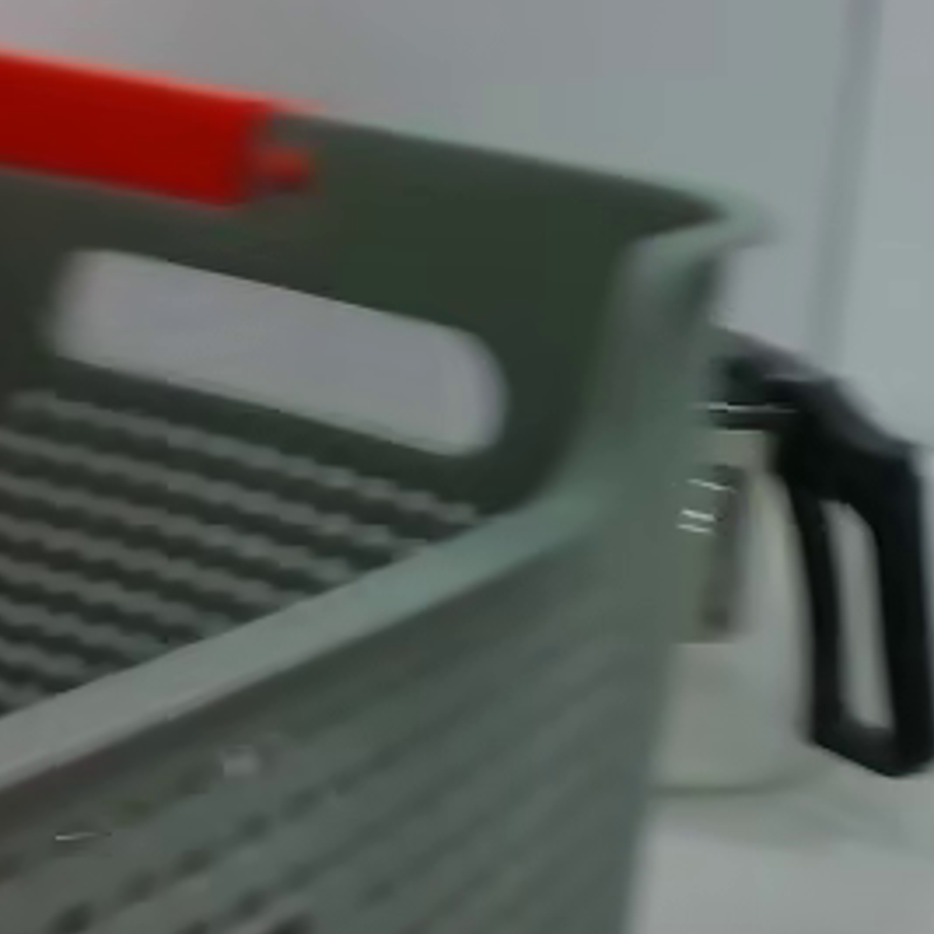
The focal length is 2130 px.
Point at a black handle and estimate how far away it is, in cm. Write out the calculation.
Pixel: (837, 453)
Edges: (806, 364), (903, 773)
Size in the image = √((903 - 806)² + (773 - 364)²) = 420 px
Actual size ≈ 11.3 cm
Depth = focal length · actual size / size in the image = 2130 · 11.3 / 420 = 57.3 cm
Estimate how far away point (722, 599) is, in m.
0.609
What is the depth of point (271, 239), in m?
0.441
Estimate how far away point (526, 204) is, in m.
0.408
